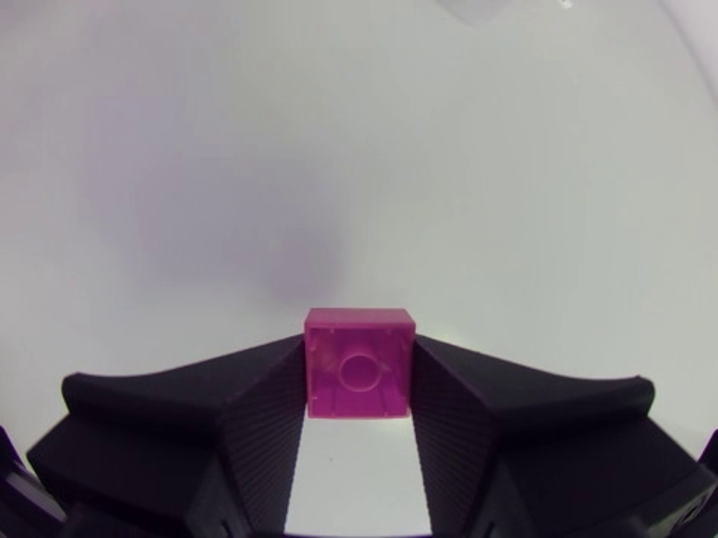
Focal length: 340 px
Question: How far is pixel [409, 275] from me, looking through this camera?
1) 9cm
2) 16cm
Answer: 2

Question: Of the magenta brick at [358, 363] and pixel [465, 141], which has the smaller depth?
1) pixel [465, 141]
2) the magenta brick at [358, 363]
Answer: 2

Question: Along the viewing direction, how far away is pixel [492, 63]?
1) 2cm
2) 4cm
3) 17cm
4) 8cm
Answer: 3

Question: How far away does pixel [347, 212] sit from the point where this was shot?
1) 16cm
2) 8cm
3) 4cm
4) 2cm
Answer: 1

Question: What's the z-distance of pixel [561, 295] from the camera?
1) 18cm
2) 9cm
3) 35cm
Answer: 1

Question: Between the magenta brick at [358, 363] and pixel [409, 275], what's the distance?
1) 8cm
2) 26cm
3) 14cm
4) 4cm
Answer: 1

